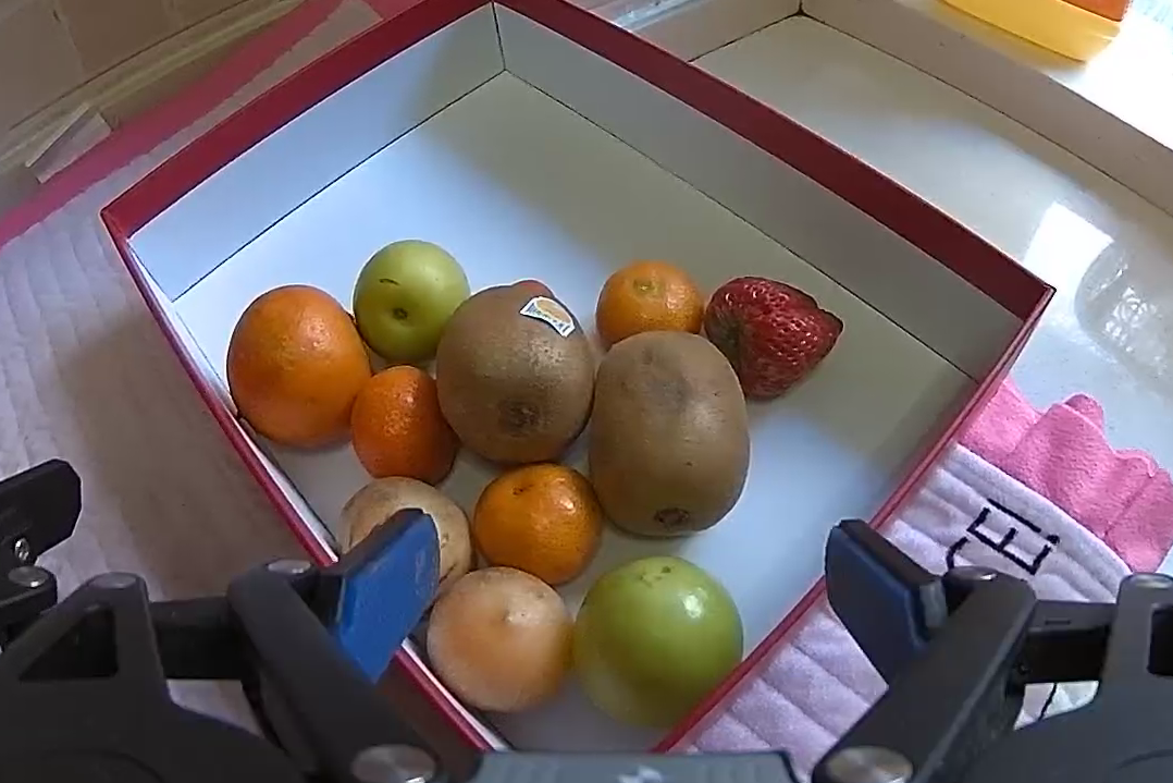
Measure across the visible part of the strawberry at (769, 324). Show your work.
True size ≈ 4.2 cm
Endpoints: (738, 278), (806, 377)
Apparent size = sqrt((806 - 738)^2 + (377 - 278)^2) = 120 px
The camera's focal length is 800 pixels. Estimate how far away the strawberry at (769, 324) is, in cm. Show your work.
Distance from the camera = focal length * true size / apparent size = 800 * 4.2 / 120 = 28.0 cm
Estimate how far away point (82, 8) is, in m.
0.38
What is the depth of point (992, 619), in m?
0.07
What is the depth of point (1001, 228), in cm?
42.1
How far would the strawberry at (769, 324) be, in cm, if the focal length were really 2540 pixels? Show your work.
Distance from the camera = focal length * true size / apparent size = 2540 * 4.2 / 120 = 88.9 cm
